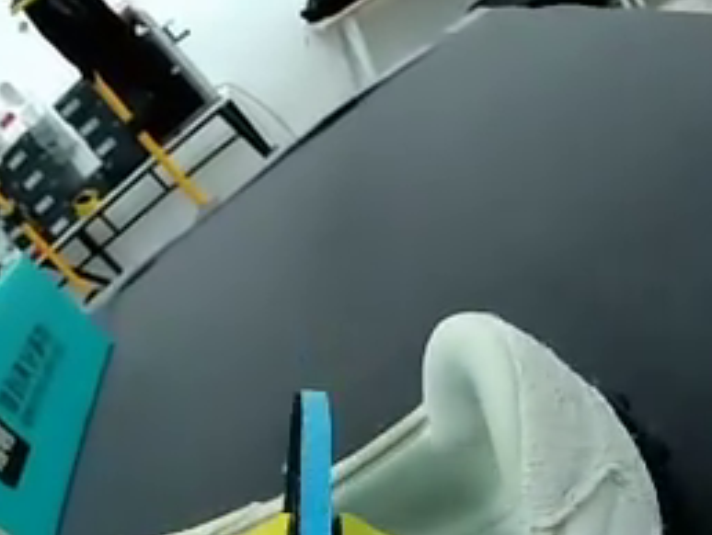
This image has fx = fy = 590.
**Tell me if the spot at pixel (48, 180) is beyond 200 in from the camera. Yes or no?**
No.

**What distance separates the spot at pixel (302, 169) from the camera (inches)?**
28.4 in.

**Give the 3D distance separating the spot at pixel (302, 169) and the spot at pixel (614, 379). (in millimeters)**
554 mm.

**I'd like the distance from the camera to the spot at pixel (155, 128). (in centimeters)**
235.7 cm.

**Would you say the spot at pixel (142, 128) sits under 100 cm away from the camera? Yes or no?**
No.

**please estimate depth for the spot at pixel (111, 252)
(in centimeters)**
313.6 cm.

